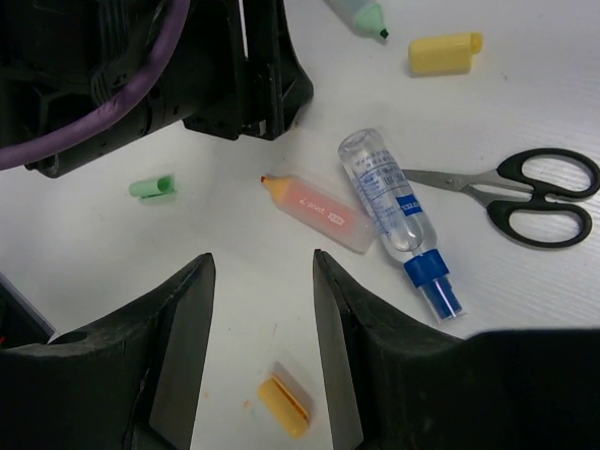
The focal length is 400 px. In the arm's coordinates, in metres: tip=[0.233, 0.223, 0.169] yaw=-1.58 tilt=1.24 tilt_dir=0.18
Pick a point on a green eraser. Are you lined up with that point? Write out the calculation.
Green eraser: at (158, 186)
Where the gripper would land, going straight down: (376, 295)
Gap right in the picture ≈ -0.188 m
Gap up in the picture ≈ 0.109 m
Picture right, in the arm's axes = (cos(yaw), sin(yaw)) = (cos(-1.58), sin(-1.58)) = (-0.009, -1.000)
Picture up, in the arm's axes = (-sin(yaw), cos(yaw)) = (1.000, -0.009)
Move = gap right × picture right + gap up × picture up = -0.188 × (-0.009, -1.000) + 0.109 × (1.000, -0.009) = (0.111, 0.187) m
New position = tip + move = (0.233, 0.223) + (0.111, 0.187) = (0.344, 0.410) m
Length of the move = √(0.111² + 0.187²) = 0.217 m
Lined up (within 0.02 m)? 0.217 ≥ 0.02, so no
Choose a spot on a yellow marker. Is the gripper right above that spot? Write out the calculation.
Yellow marker: at (445, 54)
Where the gripper would land, going straight down: (376, 295)
Gap right in the picture ≈ 0.068 m
Gap up in the picture ≈ 0.150 m
Picture right, in the arm's axes = (cos(yaw), sin(yaw)) = (cos(-1.58), sin(-1.58)) = (-0.009, -1.000)
Picture up, in the arm's axes = (-sin(yaw), cos(yaw)) = (1.000, -0.009)
Move = gap right × picture right + gap up × picture up = 0.068 × (-0.009, -1.000) + 0.150 × (1.000, -0.009) = (0.149, -0.069) m
New position = tip + move = (0.233, 0.223) + (0.149, -0.069) = (0.382, 0.154) m
Length of the move = √(0.149² + (-0.069)²) = 0.164 m
Lined up (within 0.02 m)? 0.164 ≥ 0.02, so no
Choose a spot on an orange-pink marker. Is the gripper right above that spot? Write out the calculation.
Orange-pink marker: at (298, 198)
Where the gripper would land, going straight down: (376, 295)
Gap right in the picture ≈ -0.048 m
Gap up in the picture ≈ 0.073 m
Picture right, in the arm's axes = (cos(yaw), sin(yaw)) = (cos(-1.58), sin(-1.58)) = (-0.009, -1.000)
Picture up, in the arm's axes = (-sin(yaw), cos(yaw)) = (1.000, -0.009)
Move = gap right × picture right + gap up × picture up = -0.048 × (-0.009, -1.000) + 0.073 × (1.000, -0.009) = (0.073, 0.047) m
New position = tip + move = (0.233, 0.223) + (0.073, 0.047) = (0.306, 0.270) m
Length of the move = √(0.073² + 0.047²) = 0.087 m
Lined up (within 0.02 m)? 0.087 ≥ 0.02, so no
